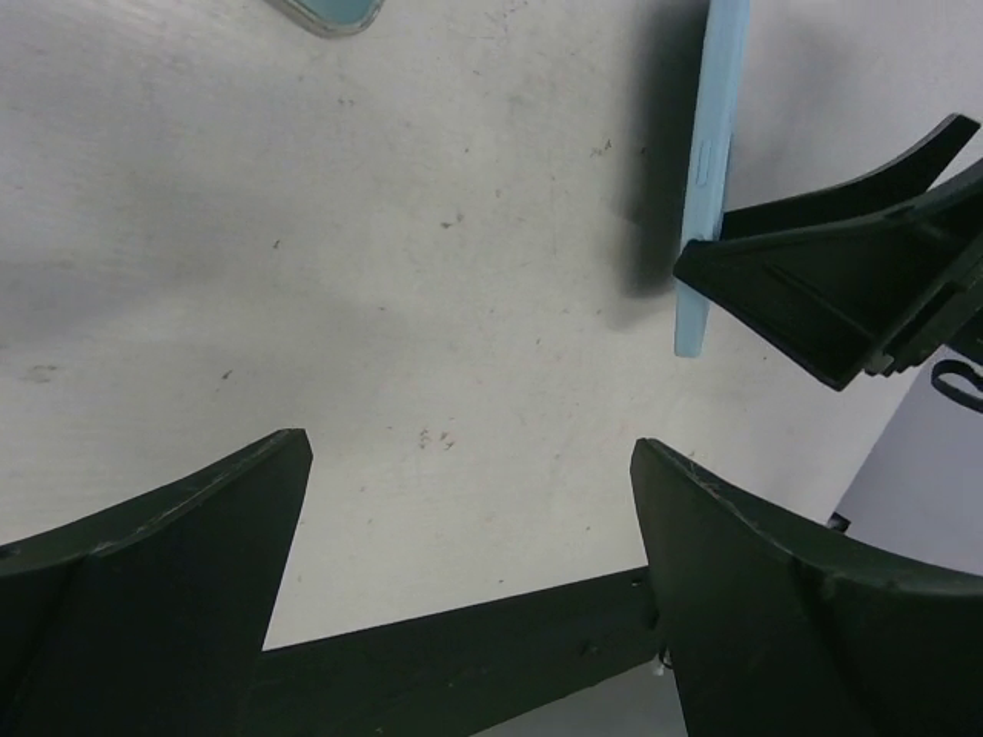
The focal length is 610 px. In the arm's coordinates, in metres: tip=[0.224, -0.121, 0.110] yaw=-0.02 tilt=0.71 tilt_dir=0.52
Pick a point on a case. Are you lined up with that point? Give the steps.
Case: pixel (707, 169)
Going straight down, the gripper lands at: (316, 309)
Offset right in the picture ~ 0.149 m
Offset up in the picture ~ 0.039 m
Picture right, in the arm's axes = (cos(yaw), sin(yaw)) = (cos(-0.02), sin(-0.02)) = (1.000, -0.020)
Picture up, in the arm's axes = (-sin(yaw), cos(yaw)) = (0.020, 1.000)
Move = offset right * picture right + offset up * picture up = 0.149 * (1.000, -0.020) + 0.039 * (0.020, 1.000) = (0.150, 0.036) m
Goal = tip + move = (0.224, -0.121) + (0.150, 0.036) = (0.374, -0.085) m
Distance to move = sqrt(0.150**2 + 0.036**2) = 0.154 m
Lined up (within 0.02 m)? 0.154 >= 0.02, so no
